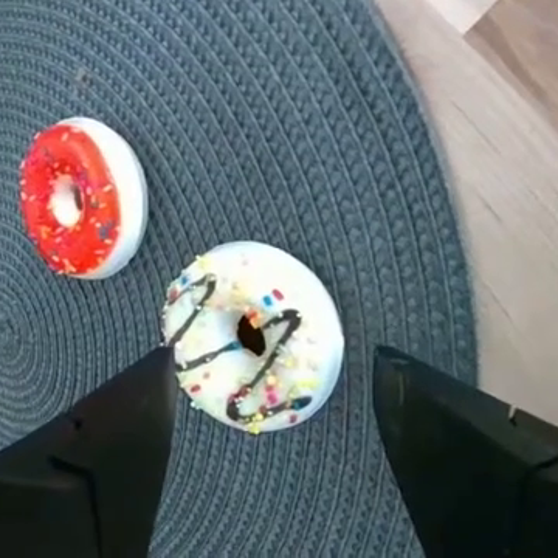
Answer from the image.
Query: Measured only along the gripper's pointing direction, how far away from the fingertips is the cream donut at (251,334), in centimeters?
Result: 1.4
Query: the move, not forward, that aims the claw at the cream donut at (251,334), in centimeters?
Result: 0.6 left and 0.1 up
